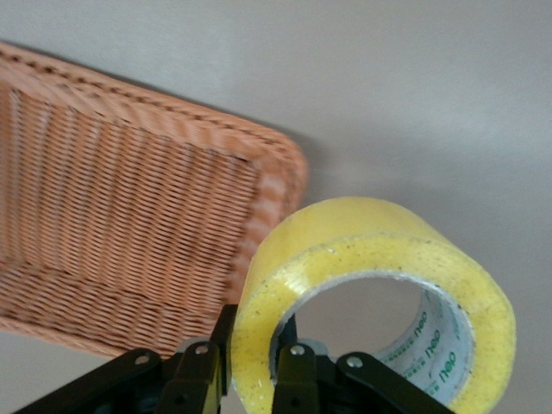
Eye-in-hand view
Give me the depth of the spot at <33, 65>. Reply in plain English.
Roughly 9.3 inches from the viewpoint.

What's the z-distance of the spot at <530, 376> from the camera? Reply in plain English.
Somewhere near 14.9 inches.

What's the distance from my viewpoint to the spot at <302, 373>? Reply in plain English.
The depth is 4.1 inches.

Estimate depth: the spot at <504, 168>. Reply in plain English.
It's 12.2 inches away.

Seen from the camera, which is farther off, the spot at <460, 228> or the spot at <291, 195>? Reply in plain English.
That would be the spot at <460, 228>.

If I drew a straight line from the spot at <504, 168> to the spot at <460, 228>, how long would it be? Reply in plain English.
I get 2.7 inches.

Is the spot at <88, 122> more than 30 inches from where the picture was taken? Yes or no?
no

